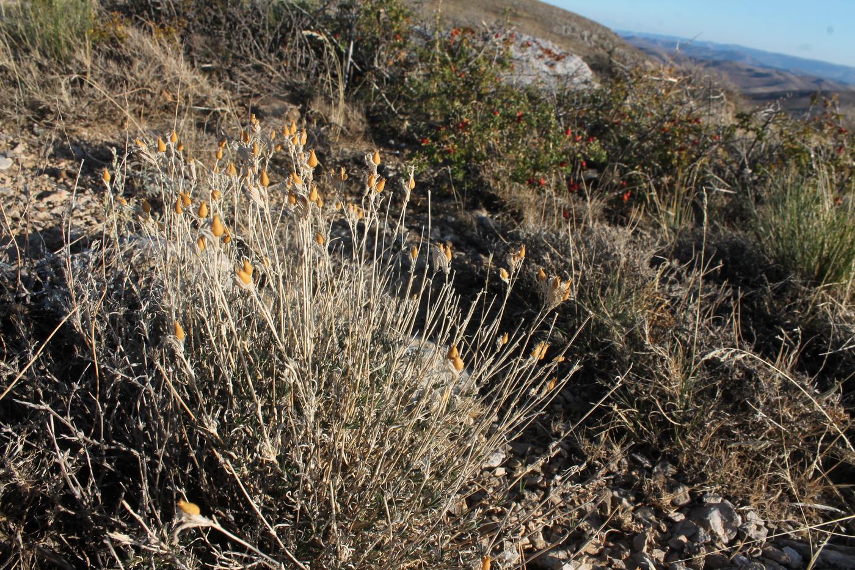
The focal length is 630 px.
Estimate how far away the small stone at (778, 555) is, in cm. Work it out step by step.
Opposite edges: (762, 548), (790, 561)
Physical size ≈ 3.2 cm
Apparent size = √((790 − 762)² + (561 − 548)²) = 31 px
Depth = focal length × physical size / apparent size = 630 × 3.2 / 31 = 65.0 cm
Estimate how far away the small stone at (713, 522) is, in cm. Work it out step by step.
Opposite edges: (697, 507), (733, 539)
Physical size ≈ 5.2 cm
Apparent size = √((733 − 697)² + (539 − 507)²) = 48 px
Depth = focal length × physical size / apparent size = 630 × 5.2 / 48 = 68.2 cm
